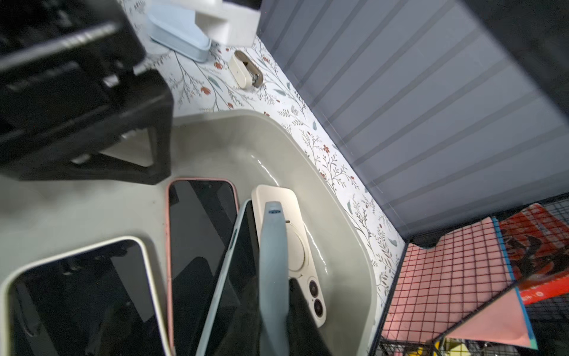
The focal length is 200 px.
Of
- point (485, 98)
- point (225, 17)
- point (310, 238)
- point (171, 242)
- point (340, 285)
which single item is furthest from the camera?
point (485, 98)

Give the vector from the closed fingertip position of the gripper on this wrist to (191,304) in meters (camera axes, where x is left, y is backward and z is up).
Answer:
(0.071, -0.070, -0.050)

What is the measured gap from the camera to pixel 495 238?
0.947 feet

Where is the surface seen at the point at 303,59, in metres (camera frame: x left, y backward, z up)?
(-0.064, -0.469, 0.252)

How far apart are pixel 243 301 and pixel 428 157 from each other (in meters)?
0.43

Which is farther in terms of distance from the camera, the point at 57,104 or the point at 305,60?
the point at 305,60

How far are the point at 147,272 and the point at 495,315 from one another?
1.106 feet

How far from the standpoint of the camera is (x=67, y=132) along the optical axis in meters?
0.07

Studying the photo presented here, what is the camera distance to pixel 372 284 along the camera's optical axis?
224mm

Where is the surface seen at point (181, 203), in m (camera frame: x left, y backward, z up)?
(0.094, -0.199, -0.027)

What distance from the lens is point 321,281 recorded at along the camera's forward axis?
25.7 cm

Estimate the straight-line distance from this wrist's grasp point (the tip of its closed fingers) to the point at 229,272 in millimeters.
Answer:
102

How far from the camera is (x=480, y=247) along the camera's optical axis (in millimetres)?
292

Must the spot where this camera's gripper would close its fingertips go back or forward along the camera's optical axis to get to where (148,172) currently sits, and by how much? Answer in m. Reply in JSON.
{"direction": "forward", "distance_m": 0.034}

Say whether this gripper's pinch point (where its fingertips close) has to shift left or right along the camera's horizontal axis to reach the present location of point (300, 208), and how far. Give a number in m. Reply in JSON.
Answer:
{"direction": "right", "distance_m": 0.033}

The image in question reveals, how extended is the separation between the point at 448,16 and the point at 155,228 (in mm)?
478

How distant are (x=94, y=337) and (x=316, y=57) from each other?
514 millimetres

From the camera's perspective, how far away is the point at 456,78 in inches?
12.57

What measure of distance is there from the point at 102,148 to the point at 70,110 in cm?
2.1

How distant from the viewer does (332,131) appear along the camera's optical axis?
480mm

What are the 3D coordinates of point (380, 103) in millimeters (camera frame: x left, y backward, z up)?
(-209, -398, 131)

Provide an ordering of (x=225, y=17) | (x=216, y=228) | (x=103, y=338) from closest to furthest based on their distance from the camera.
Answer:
(x=225, y=17) < (x=103, y=338) < (x=216, y=228)

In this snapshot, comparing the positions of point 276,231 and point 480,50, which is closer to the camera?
point 276,231

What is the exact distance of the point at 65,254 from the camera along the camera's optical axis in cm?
13.9

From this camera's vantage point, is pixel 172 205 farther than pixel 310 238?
No

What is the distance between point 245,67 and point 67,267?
1.133 feet

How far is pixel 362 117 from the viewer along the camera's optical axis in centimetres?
42.7
